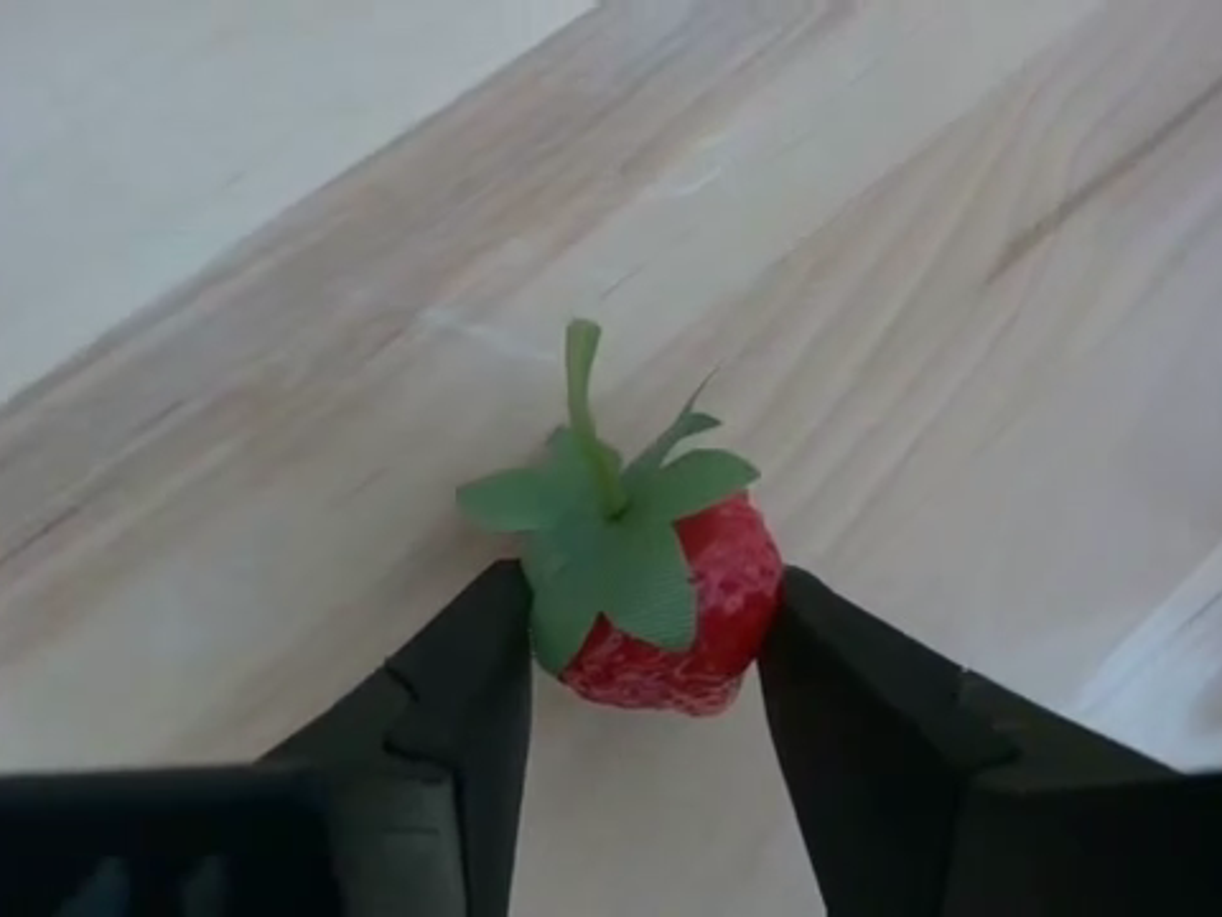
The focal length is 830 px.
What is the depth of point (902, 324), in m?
0.133
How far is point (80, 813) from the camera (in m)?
0.035
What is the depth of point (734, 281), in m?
0.125
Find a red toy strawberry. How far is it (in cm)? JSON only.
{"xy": [647, 548], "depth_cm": 9.6}
